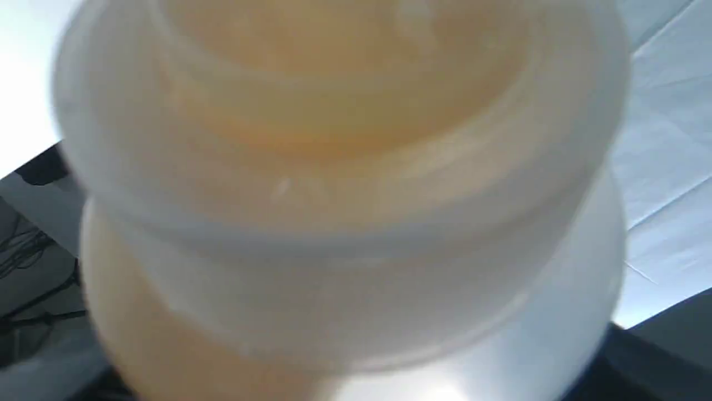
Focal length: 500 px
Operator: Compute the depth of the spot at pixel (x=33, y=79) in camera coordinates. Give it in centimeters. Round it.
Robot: 35 cm from the camera.
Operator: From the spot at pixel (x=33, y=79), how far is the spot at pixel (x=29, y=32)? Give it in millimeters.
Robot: Around 43 mm.
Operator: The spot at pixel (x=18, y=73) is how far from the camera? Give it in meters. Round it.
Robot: 0.34 m or so.
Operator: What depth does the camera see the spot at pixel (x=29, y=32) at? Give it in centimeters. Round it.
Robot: The camera is 32 cm from the spot at pixel (x=29, y=32).
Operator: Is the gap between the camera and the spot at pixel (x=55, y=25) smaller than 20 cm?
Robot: no
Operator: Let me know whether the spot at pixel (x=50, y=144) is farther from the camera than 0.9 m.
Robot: no
